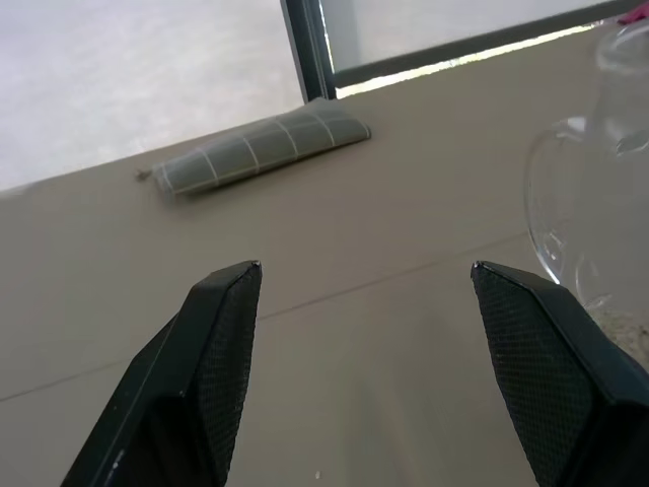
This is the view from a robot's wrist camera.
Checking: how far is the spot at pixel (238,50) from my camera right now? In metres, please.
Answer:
0.669
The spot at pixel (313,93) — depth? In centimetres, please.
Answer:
72.3
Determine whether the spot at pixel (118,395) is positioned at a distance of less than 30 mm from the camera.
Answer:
No
